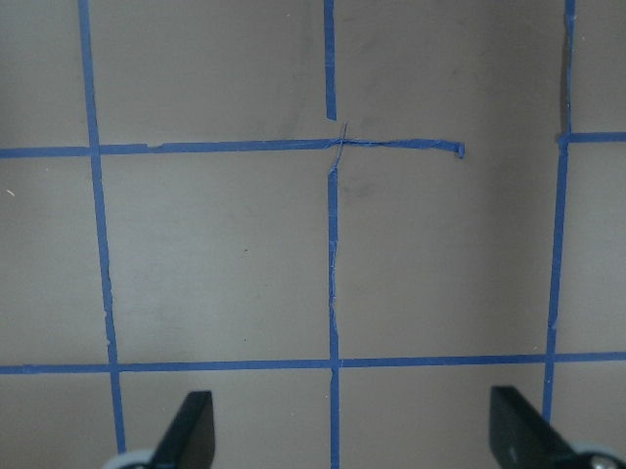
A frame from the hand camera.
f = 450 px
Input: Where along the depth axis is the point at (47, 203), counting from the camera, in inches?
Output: I'd estimate 18.5 in.
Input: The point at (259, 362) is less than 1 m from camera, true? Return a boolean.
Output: True
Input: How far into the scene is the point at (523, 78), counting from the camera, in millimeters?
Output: Roughly 448 mm from the viewpoint.
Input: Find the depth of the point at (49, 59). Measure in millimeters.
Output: About 446 mm.
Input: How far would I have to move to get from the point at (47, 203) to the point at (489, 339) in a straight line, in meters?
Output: Close to 0.490 m.
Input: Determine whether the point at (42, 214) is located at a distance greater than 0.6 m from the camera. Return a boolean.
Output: False
